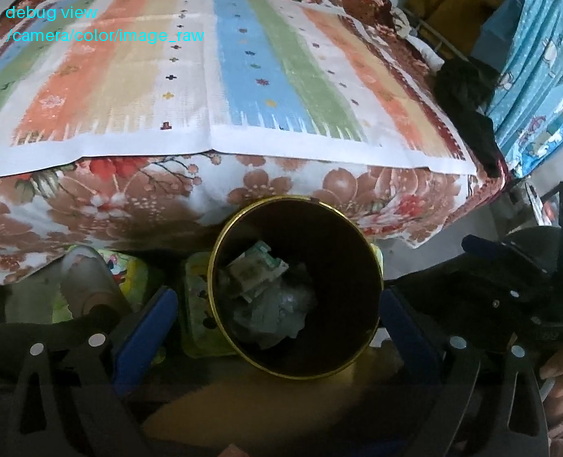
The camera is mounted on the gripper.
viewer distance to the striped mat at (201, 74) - 31.2 centimeters
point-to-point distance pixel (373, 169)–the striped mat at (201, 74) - 31.2 centimeters
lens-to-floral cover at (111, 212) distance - 26.4 centimeters
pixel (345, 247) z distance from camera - 39.3 centimeters
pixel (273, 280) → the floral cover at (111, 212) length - 27.8 centimeters
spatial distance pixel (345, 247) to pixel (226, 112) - 27.0 centimeters
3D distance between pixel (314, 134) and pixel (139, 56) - 32.6 centimeters
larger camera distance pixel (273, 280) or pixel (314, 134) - Pixel (273, 280)
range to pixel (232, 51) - 37.5 centimeters
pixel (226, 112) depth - 28.8 centimeters
